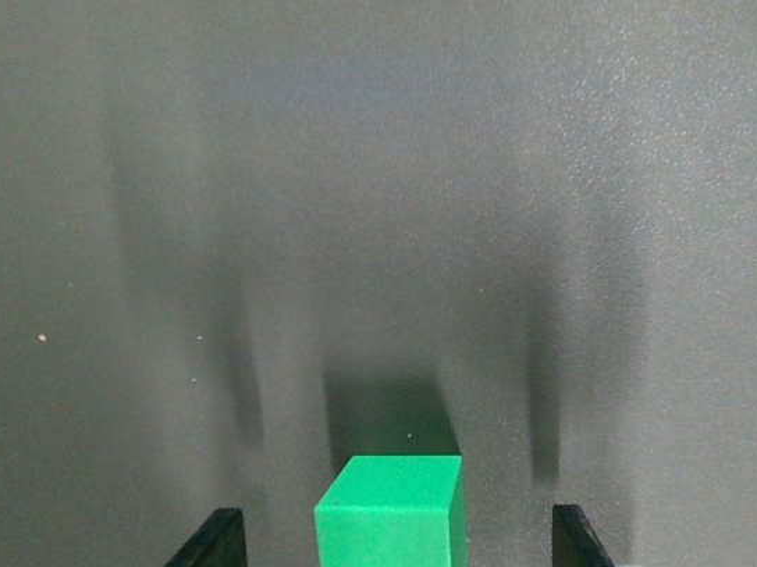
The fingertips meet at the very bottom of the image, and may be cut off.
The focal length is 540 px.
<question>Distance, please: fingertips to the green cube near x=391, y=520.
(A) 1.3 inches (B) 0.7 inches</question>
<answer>(A)</answer>
